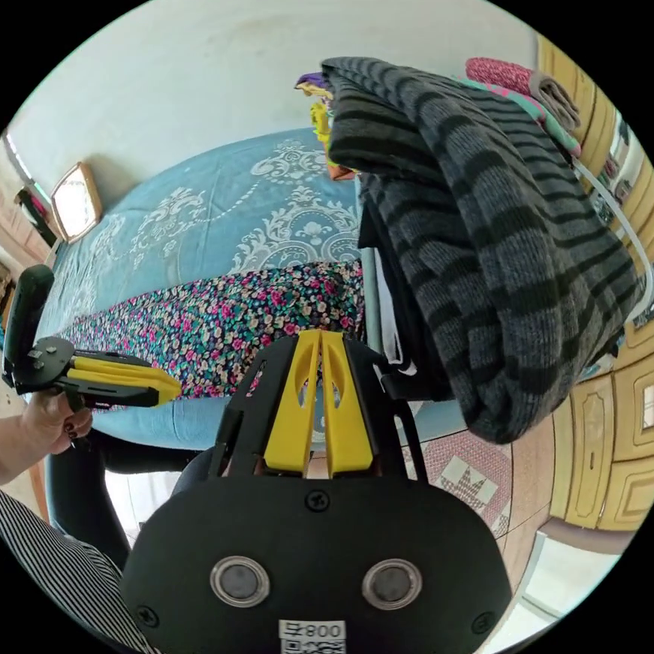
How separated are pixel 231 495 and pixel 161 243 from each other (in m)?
0.701

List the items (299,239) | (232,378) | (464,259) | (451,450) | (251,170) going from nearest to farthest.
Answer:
1. (464,259)
2. (232,378)
3. (299,239)
4. (251,170)
5. (451,450)

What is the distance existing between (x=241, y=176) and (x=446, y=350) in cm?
77.7

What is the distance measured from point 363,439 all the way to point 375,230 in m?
0.265

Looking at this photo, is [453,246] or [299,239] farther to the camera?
[299,239]

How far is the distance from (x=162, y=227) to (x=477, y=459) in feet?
5.835

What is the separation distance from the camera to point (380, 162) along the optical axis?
123 millimetres

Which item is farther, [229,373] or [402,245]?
[229,373]

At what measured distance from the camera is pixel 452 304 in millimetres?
126

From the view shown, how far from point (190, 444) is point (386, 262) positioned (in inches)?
17.31

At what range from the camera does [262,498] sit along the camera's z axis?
4.1 centimetres

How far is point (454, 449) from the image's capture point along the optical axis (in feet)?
3.016

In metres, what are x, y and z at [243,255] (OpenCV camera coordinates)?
(-0.180, -0.157, 0.427)

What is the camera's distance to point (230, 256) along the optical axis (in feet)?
1.408

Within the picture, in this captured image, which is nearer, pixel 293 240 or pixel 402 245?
pixel 402 245

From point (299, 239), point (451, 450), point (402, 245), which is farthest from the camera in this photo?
point (451, 450)

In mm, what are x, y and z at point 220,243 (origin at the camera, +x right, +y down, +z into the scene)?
(-254, -204, 451)

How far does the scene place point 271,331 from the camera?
0.350 meters

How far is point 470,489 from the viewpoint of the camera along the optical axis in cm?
80.0

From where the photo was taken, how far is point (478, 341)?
0.105 m

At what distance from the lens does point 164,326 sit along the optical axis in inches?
14.16

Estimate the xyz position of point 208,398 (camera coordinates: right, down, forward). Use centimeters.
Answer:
(-20.0, 11.8, 31.0)

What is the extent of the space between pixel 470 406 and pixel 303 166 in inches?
29.47
